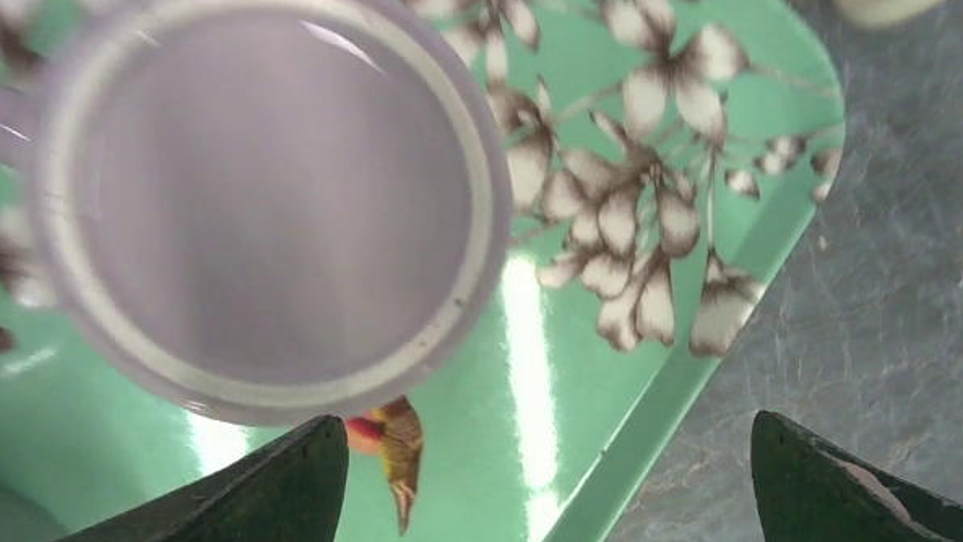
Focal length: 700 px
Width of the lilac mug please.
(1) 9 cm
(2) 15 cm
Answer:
(1) 9 cm
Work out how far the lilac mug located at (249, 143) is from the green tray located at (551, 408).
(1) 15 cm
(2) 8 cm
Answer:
(1) 15 cm
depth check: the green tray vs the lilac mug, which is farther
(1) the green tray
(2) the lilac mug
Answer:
(1) the green tray
